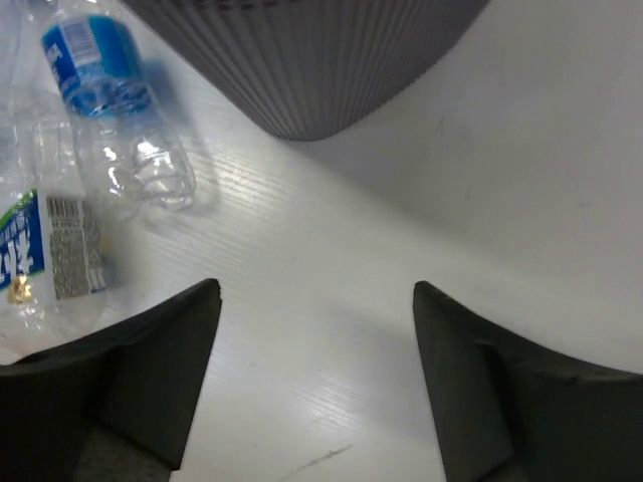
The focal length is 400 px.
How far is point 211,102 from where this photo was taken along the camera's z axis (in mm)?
298

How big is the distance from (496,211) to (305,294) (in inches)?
6.19

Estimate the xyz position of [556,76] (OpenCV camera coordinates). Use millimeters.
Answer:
(171, -122, 296)

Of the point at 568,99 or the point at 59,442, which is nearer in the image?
the point at 59,442

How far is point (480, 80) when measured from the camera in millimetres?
296

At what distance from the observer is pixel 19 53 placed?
0.299 meters

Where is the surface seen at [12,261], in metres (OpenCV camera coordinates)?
(-0.191, 0.014, 0.234)

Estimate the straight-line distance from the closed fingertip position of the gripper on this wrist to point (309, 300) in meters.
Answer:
0.151

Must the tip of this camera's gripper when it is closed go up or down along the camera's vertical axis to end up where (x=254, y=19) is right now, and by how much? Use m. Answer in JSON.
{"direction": "up", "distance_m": 0.080}

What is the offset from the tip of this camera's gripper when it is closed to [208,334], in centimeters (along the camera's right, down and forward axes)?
(-3.5, 1.3, -1.7)

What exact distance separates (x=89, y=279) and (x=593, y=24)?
0.409m

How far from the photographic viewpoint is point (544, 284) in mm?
297

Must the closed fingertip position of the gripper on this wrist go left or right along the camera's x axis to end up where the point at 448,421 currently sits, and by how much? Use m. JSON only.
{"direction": "right", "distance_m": 0.036}

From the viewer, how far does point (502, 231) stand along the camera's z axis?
11.68 inches

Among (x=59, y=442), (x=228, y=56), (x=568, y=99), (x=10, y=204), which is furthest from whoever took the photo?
(x=568, y=99)

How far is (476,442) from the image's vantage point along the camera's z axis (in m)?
0.080

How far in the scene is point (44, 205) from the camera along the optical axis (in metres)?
0.240

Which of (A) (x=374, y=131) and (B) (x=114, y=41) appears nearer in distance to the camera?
(B) (x=114, y=41)

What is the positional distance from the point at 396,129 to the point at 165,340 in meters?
0.245

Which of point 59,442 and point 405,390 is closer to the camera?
point 59,442

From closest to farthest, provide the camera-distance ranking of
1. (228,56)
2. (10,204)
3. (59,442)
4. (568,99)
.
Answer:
1. (59,442)
2. (228,56)
3. (10,204)
4. (568,99)

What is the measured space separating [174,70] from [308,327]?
221 millimetres

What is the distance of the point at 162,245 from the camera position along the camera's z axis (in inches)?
11.74

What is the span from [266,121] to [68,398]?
0.210 metres

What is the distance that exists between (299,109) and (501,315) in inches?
8.38

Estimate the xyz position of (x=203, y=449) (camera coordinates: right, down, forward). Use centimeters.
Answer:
(-9.7, 16.1, 29.8)

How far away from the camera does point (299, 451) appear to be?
0.976 ft
